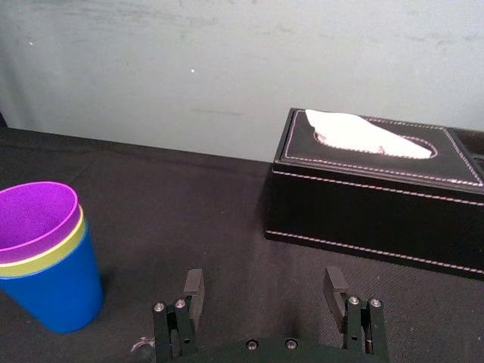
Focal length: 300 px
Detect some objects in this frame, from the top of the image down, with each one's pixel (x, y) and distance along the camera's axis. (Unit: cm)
- black leather tissue box: [425, 213], 25.0 cm
- purple cup: [35, 217], 21.3 cm
- yellow cup: [57, 252], 17.7 cm
- blue cup: [65, 296], 19.7 cm

